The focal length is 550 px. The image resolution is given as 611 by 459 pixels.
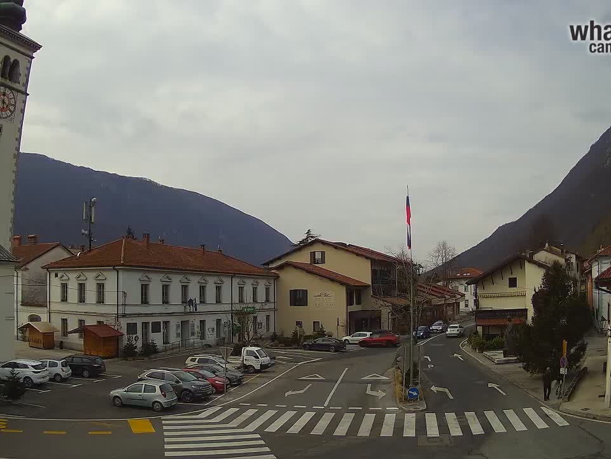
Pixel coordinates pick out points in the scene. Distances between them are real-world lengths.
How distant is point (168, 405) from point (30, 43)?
33.3 meters

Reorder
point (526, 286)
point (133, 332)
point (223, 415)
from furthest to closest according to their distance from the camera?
1. point (526, 286)
2. point (133, 332)
3. point (223, 415)

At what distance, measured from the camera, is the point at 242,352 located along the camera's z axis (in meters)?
39.6

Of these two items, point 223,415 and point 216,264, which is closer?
point 223,415

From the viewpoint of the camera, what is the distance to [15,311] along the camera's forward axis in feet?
177

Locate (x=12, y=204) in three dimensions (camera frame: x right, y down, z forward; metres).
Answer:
(-23.36, -1.94, 42.64)

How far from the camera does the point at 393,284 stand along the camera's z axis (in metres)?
73.4

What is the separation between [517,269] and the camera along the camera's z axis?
56.9m

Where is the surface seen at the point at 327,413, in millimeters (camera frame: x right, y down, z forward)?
(996, 8494, 25550)

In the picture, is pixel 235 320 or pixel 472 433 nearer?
pixel 472 433

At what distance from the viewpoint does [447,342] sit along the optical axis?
194ft

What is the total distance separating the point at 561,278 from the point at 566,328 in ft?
8.93

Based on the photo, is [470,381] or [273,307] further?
[273,307]

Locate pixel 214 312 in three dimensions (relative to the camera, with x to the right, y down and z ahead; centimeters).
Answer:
(-924, 834, 5515)

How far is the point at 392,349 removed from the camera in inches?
2147

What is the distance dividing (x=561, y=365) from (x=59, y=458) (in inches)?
857

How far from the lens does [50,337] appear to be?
155 ft

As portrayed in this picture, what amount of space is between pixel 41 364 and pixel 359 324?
1622 inches

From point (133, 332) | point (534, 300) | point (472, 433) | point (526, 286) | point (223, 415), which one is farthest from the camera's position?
point (526, 286)

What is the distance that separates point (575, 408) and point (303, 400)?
12666mm

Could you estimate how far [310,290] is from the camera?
64513 mm

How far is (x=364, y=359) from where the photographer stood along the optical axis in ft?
153

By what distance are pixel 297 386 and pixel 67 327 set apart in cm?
2590
